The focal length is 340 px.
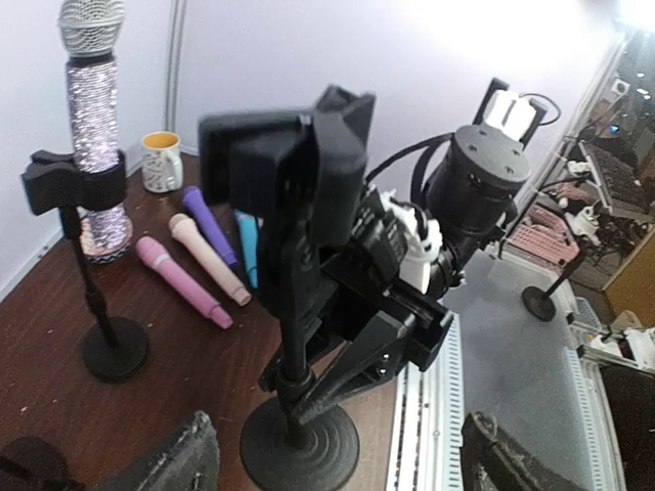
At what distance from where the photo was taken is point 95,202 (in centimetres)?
24.7

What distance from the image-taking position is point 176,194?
2.407 ft

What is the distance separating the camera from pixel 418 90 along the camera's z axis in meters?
0.728

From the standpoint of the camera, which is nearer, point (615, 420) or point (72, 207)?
point (72, 207)

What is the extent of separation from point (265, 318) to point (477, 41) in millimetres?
723

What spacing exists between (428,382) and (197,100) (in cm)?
88.9

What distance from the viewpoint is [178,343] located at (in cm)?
48.7

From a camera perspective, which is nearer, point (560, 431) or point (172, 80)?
point (560, 431)

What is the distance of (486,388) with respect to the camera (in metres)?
0.576

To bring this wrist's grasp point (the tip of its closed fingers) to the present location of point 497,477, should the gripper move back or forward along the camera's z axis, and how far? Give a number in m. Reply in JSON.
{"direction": "back", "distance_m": 0.026}

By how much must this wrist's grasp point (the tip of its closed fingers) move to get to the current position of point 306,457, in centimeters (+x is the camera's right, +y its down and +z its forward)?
(-2.8, 12.9, 18.2)

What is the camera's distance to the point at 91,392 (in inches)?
15.04

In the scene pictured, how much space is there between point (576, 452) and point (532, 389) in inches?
6.83

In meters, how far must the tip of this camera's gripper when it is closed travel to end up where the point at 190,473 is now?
0.045

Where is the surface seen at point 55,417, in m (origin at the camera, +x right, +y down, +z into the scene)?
(-0.391, 0.225, 0.333)

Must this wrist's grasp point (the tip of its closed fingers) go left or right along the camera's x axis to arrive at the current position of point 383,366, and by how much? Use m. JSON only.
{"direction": "right", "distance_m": 0.028}

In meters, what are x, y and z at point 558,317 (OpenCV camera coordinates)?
(0.596, 0.166, 0.789)

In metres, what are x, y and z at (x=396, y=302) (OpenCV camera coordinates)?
(0.035, 0.027, 0.199)

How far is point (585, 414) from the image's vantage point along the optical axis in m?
0.573

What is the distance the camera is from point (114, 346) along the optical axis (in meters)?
0.425

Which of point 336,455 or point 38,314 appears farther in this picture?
point 38,314

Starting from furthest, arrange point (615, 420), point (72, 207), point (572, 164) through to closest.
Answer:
1. point (572, 164)
2. point (615, 420)
3. point (72, 207)

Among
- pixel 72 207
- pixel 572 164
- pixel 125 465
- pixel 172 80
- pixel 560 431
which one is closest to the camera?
pixel 72 207

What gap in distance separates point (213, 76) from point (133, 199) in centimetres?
38.4

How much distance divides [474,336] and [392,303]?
55.1cm

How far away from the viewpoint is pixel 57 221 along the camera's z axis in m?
0.556

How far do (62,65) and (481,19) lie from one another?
0.838 meters
